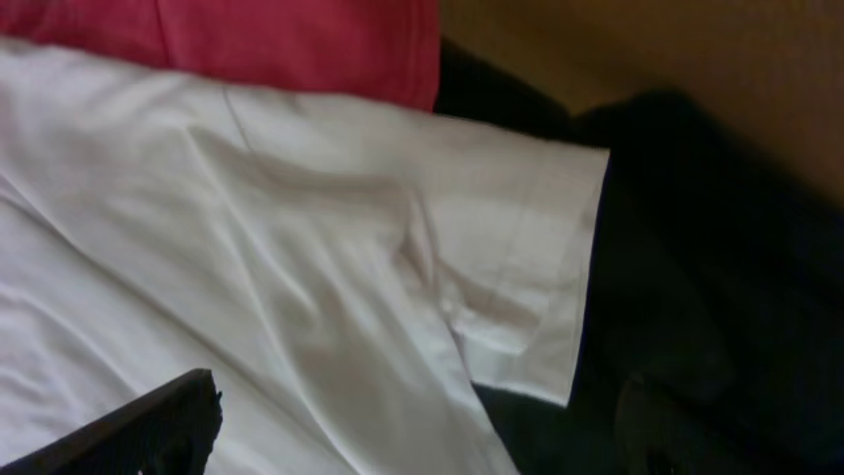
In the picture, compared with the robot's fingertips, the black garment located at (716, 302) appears higher.
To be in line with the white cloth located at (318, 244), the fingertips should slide 38 millimetres to the left.
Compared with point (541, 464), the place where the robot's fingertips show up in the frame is higher.
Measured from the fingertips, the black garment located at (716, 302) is 117 millimetres away.
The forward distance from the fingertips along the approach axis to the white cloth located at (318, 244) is 75 millimetres.
